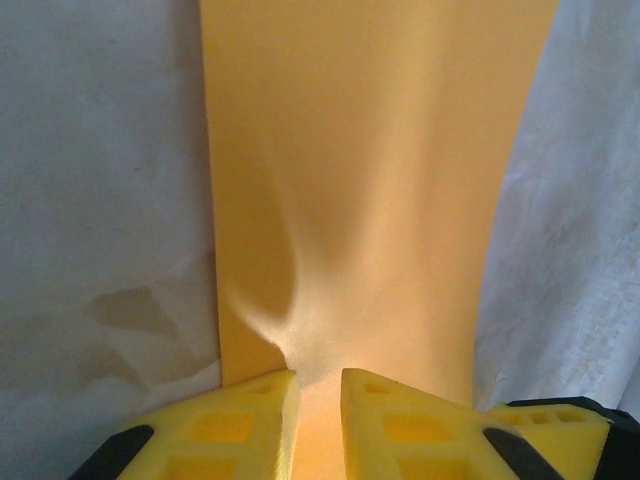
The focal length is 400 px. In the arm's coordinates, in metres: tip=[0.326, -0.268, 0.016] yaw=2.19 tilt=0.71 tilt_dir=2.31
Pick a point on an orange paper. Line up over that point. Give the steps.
Orange paper: pixel (370, 180)
Where the gripper would land: (307, 379)
Offset right in the image ≈ 0.017 m
Offset up in the image ≈ 0.047 m
Image right, in the arm's axes = (cos(yaw), sin(yaw)) = (cos(2.19), sin(2.19)) = (-0.580, 0.814)
Image up, in the arm's axes = (-sin(yaw), cos(yaw)) = (-0.814, -0.580)
Move = offset right × image right + offset up × image up = 0.017 × (-0.580, 0.814) + 0.047 × (-0.814, -0.580) = (-0.048, -0.013) m
Goal = tip + move = (0.326, -0.268) + (-0.048, -0.013) = (0.278, -0.281) m
Distance to move = √((-0.048)² + (-0.013)²) = 0.050 m
Lined up before the move (within 0.02 m)? 0.050 ≥ 0.02, so no
